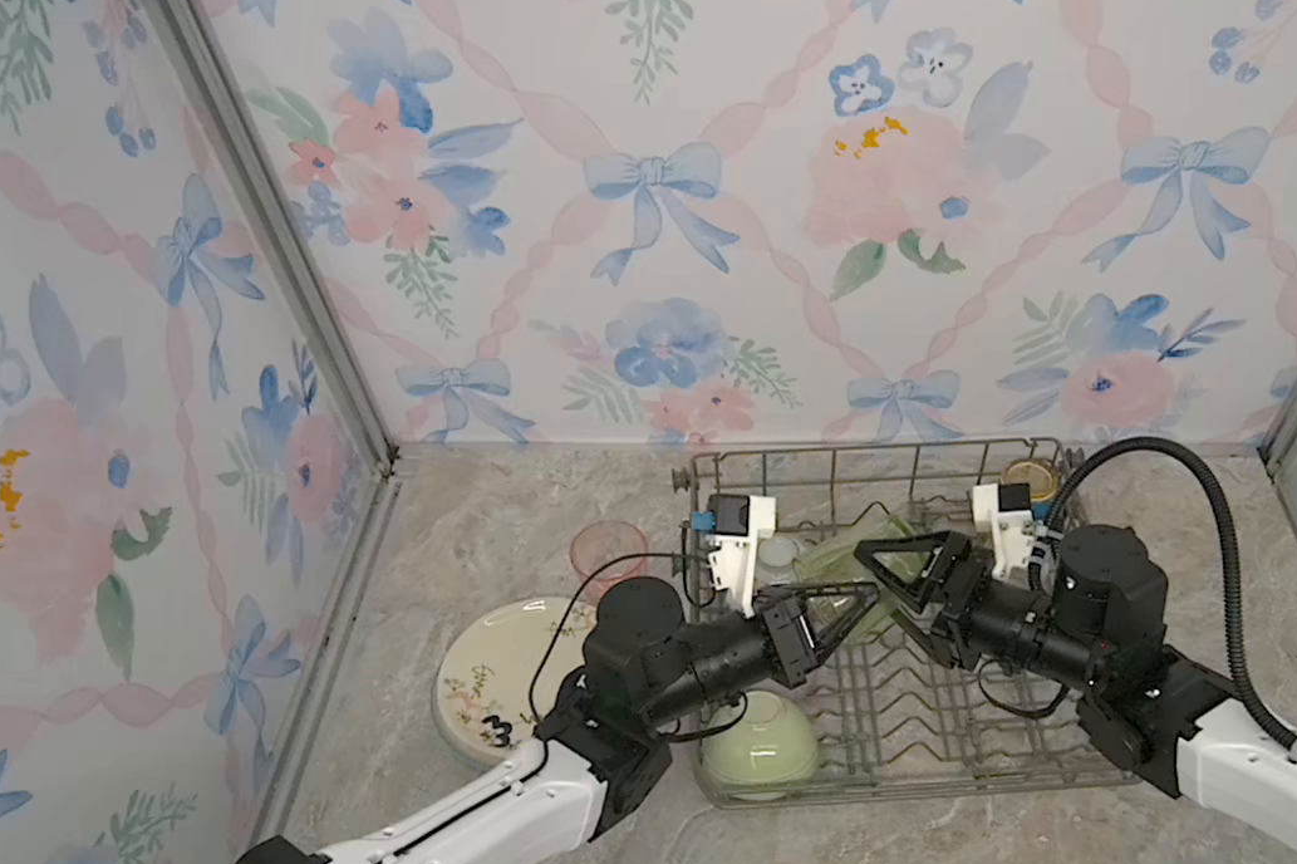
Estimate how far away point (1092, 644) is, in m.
0.630
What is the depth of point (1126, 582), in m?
0.594
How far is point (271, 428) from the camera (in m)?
1.019
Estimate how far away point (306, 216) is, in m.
1.004
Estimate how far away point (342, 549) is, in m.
1.183
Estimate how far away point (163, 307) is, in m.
0.839
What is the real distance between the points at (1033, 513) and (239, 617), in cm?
77.6
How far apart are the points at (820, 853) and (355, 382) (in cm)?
79.2
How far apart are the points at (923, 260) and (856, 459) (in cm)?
27.0
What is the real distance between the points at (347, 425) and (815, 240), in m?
0.634
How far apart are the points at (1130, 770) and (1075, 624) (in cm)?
10.0
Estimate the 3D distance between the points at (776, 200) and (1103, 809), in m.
0.711
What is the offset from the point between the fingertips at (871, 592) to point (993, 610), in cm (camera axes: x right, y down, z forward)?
8.5, 1.2, -4.3
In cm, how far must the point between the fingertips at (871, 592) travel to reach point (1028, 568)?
12.3
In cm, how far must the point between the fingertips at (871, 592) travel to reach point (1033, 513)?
14.1
